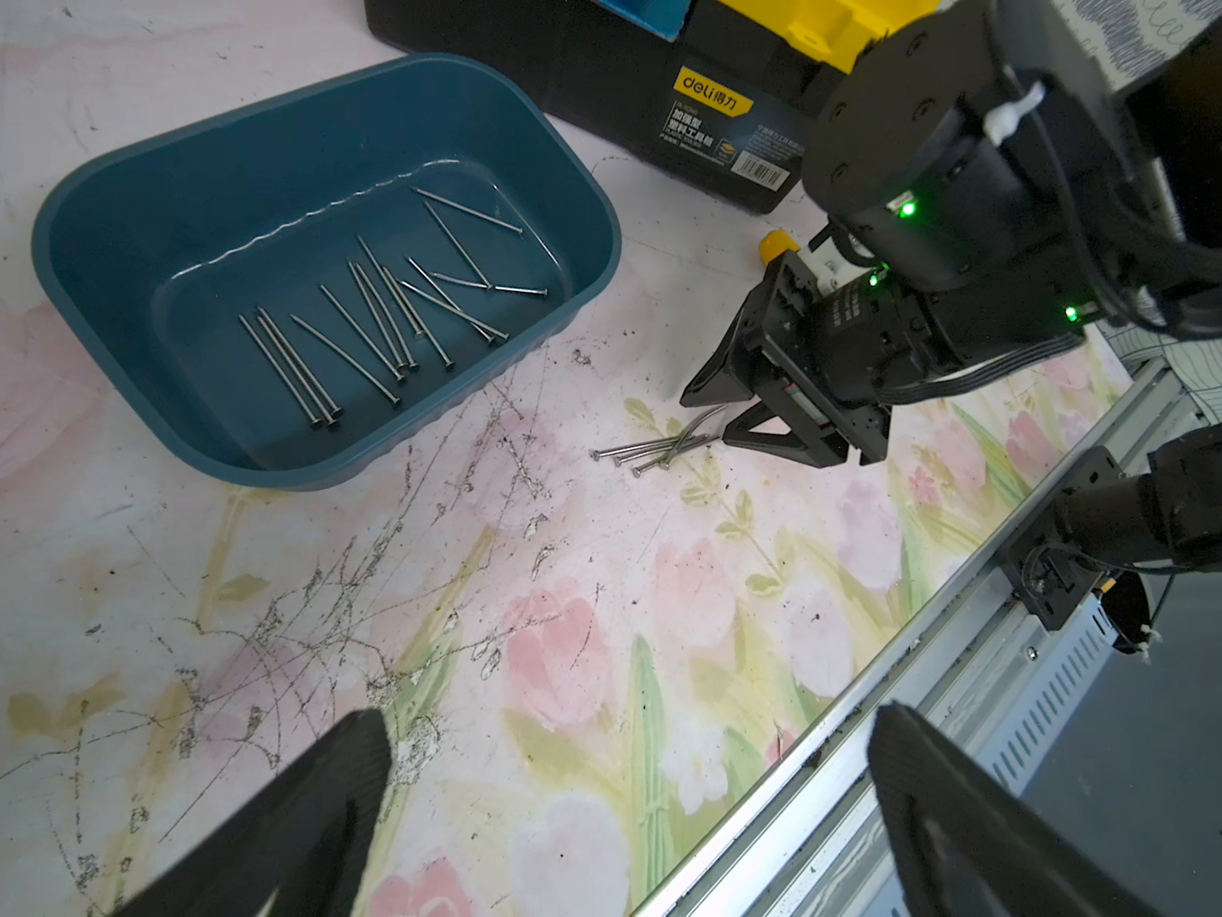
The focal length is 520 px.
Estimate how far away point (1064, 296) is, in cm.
17.8
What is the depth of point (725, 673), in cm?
31.9
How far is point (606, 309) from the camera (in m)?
0.365
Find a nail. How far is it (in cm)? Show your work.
Pixel: (315, 418)
Endpoints: (238, 318), (319, 426)
Size in pixels = √((319 − 238)² + (426 − 318)²) = 135 px
Physical size ≈ 7.1 cm
Depth = focal length × physical size ÷ size in pixels = 520 × 7.1 ÷ 135 = 27.3 cm
